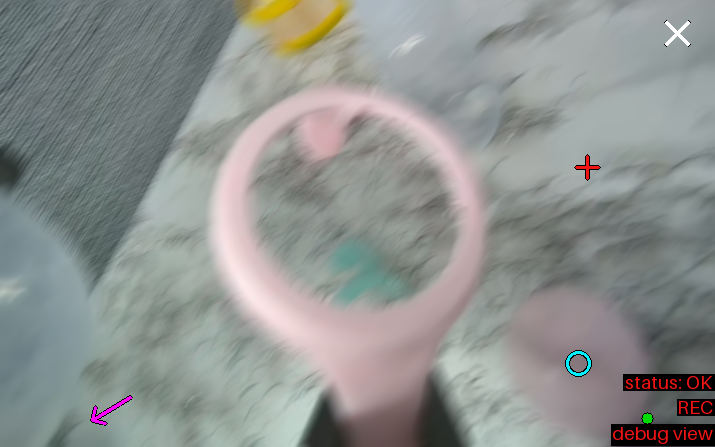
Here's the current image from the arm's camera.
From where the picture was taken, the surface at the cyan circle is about 156 mm away.
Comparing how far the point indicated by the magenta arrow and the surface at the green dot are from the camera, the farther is the point indicated by the magenta arrow.
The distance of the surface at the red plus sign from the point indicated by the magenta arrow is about 530 mm.
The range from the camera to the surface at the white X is 215 mm.
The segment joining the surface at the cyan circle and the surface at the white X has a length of 224 mm.
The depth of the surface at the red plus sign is 223 mm.
